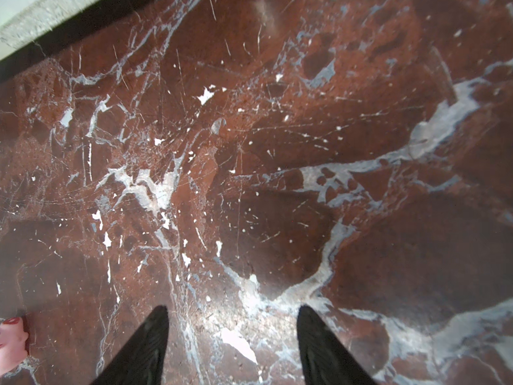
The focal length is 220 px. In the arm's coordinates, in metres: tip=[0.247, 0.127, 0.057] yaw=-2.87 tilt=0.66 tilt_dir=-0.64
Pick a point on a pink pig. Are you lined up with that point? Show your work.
Pink pig: pixel (5, 341)
Going straight down, the gripper lands at: (261, 278)
Error right in the picture ~ -0.257 m
Error up in the picture ~ -0.086 m
Picture right, in the arm's axes = (cos(yaw), sin(yaw)) = (cos(-2.87), sin(-2.87)) = (-0.963, -0.268)
Picture up, in the arm's axes = (-sin(yaw), cos(yaw)) = (0.268, -0.963)
Move = error right * picture right + error up * picture up = -0.257 * (-0.963, -0.268) + (-0.086) * (0.268, -0.963) = (0.224, 0.152) m
Goal = tip + move = (0.247, 0.127) + (0.224, 0.152) = (0.471, 0.279) m
Distance to move = sqrt(0.224**2 + 0.152**2) = 0.271 m
Lined up (within 0.02 m)? 0.271 >= 0.02, so no
